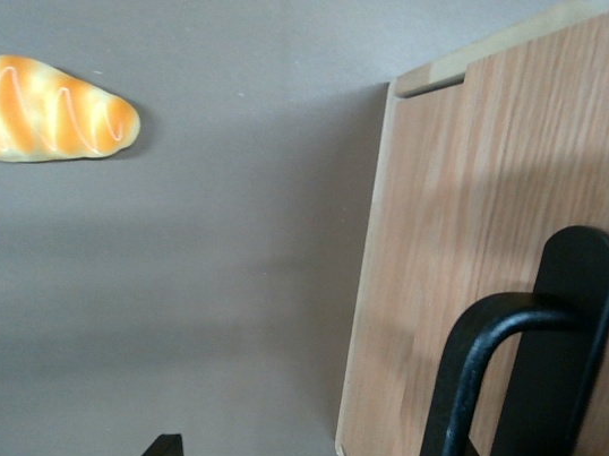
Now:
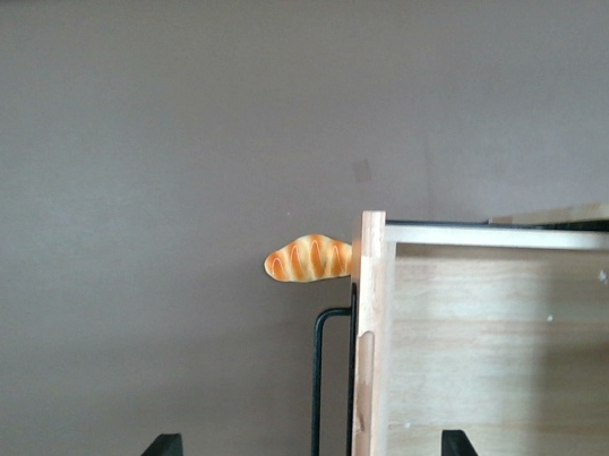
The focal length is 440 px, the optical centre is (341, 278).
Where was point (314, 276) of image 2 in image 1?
[18, 150]
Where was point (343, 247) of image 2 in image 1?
[87, 94]
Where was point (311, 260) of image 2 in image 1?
[1, 112]
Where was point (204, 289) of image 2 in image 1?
out of view
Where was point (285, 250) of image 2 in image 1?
out of view
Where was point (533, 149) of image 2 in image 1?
out of view
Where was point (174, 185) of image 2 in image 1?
out of view
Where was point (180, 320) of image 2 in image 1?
out of view
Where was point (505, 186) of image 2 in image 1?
[426, 18]
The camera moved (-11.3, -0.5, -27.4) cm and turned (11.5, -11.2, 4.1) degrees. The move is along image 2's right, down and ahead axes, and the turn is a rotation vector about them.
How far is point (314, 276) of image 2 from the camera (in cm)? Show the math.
Match in image 1: (18, 150)
Lens distortion: small
With the camera's turn undone = (18, 150) rotated by (-11.5, 11.2, -4.1) degrees = (138, 268)
Disparity in x = 138 - 314 = -176 px
Pixels from centre = 138 - 341 = -203 px
Depth = (focal length * move right - pixels from centre * move ahead) / disparity = (440 * (-11.3) - (-203) * (-27.4)) / (-176) = (-4972 - 5562.2) / (-176) = -10534.2 / (-176) = 59.9 cm
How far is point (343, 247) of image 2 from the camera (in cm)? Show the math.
Match in image 1: (87, 94)
Lens distortion: small
With the camera's turn undone = (87, 94) rotated by (-11.5, 11.2, -4.1) degrees = (194, 215)
Disparity in x = 194 - 343 = -149 px
Pixels from centre = 194 - 341 = -147 px
Depth = (focal length * move right - pixels from centre * move ahead) / disparity = (440 * (-11.3) - (-147) * (-27.4)) / (-149) = (-4972 - 4027.8) / (-149) = -8999.8 / (-149) = 60.4 cm
